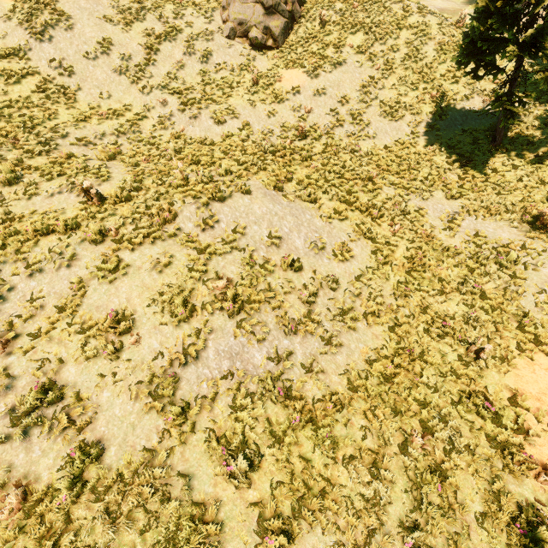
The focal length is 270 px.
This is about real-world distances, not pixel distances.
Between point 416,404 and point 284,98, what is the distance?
580 inches

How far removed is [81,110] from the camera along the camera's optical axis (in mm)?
12523

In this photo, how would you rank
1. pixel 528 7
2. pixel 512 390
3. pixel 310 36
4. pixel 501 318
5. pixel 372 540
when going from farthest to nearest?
1. pixel 310 36
2. pixel 528 7
3. pixel 501 318
4. pixel 512 390
5. pixel 372 540

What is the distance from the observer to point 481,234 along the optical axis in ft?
33.6

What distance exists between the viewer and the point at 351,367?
22.9 feet

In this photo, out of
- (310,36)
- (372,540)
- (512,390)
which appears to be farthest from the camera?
(310,36)

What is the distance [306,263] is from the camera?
8695 millimetres

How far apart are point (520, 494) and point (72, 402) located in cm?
921

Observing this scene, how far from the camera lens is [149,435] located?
531cm

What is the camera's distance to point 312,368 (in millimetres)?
6746

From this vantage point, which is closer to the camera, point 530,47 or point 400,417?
point 400,417

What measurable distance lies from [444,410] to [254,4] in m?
20.2

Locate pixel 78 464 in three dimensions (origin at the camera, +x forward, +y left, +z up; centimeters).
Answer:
(486, 347, -338)

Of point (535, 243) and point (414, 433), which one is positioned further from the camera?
point (535, 243)

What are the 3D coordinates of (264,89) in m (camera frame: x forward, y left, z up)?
(14.44, 0.52, 9.72)

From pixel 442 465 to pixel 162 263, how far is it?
791cm

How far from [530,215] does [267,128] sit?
11422 millimetres

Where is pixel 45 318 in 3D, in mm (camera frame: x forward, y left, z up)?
(6430, 5355, -1055)

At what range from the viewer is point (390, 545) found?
470cm

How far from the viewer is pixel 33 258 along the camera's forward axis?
23.4 ft

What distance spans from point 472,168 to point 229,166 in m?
11.2

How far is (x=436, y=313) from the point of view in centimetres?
849

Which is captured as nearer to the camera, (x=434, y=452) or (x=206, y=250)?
(x=434, y=452)
